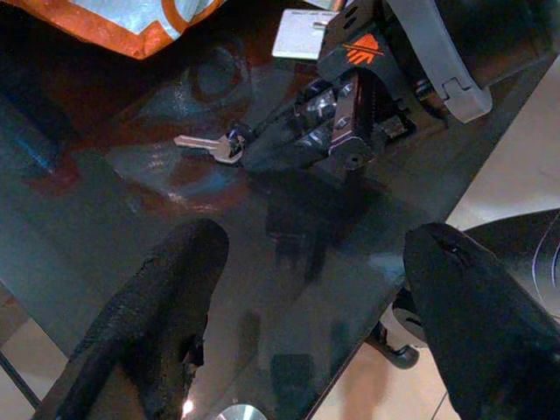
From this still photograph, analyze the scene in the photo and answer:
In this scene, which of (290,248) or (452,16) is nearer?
(452,16)

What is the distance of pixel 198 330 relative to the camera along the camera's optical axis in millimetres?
82

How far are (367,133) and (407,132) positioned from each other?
3.3 centimetres

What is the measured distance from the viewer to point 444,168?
0.22 meters

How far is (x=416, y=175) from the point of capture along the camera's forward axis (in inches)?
8.70

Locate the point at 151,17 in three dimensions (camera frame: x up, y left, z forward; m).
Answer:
(0.123, 0.084, 0.224)

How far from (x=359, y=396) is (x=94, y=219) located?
732 millimetres

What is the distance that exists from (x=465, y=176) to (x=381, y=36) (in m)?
0.14

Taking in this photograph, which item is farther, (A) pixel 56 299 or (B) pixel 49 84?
(B) pixel 49 84

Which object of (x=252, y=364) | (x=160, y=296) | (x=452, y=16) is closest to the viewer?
(x=160, y=296)

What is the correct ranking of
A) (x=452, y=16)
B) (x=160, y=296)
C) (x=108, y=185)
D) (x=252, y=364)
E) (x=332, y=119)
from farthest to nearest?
(x=108, y=185)
(x=252, y=364)
(x=332, y=119)
(x=452, y=16)
(x=160, y=296)

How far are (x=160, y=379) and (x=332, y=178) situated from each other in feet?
0.58

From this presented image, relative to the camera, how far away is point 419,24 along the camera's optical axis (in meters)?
0.11

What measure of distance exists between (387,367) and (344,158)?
0.78 metres

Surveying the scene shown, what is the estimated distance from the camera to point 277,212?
220mm

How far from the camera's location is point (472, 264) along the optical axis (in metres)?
0.07

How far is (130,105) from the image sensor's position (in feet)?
0.88

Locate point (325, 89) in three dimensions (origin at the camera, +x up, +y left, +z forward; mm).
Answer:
(51, -18, 149)

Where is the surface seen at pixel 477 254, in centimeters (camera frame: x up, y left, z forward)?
(-1.0, -4.2, 7.6)

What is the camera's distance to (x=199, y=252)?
8.4 cm

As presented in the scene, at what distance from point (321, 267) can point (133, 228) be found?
4.84 inches

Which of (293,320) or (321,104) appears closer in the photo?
(321,104)

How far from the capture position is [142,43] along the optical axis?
229 millimetres
